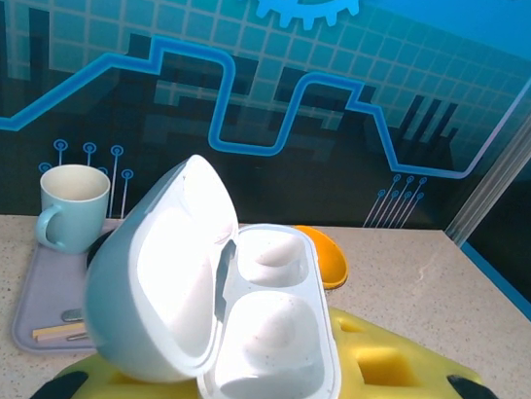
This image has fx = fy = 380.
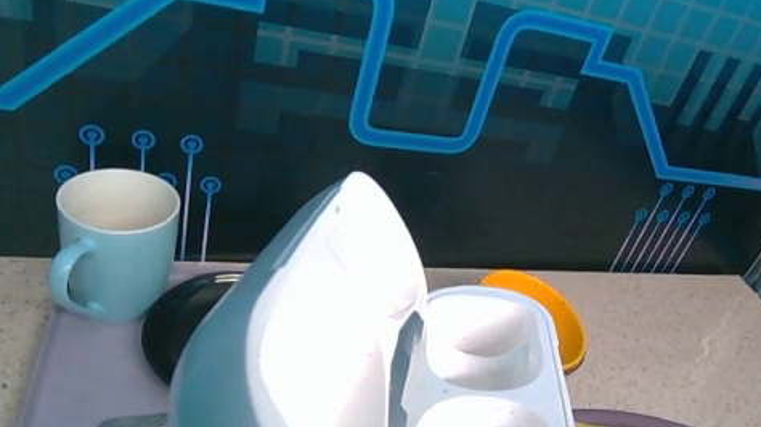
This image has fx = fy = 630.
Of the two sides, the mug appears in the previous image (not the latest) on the left.
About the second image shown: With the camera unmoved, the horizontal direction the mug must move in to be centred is right.
